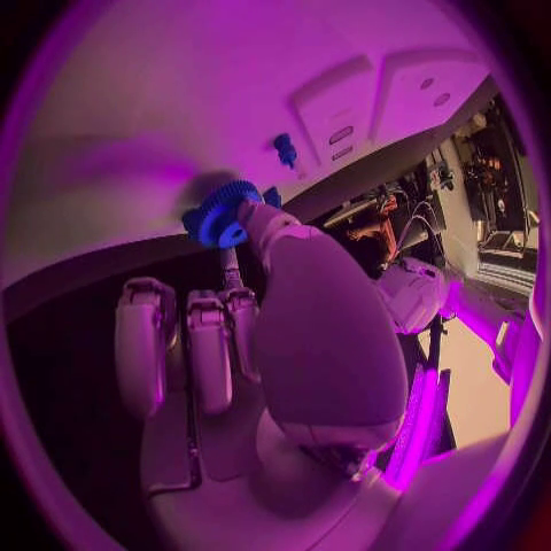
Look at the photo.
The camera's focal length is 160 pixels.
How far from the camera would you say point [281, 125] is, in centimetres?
Looks like 9.0 cm.
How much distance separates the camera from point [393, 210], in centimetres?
118.1 cm from the camera.
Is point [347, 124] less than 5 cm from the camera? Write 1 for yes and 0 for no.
0
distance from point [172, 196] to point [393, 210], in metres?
I get 1.722 m.
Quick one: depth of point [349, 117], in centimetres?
That's 9.2 cm.
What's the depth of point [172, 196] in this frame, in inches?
Looks like 4.3 in.
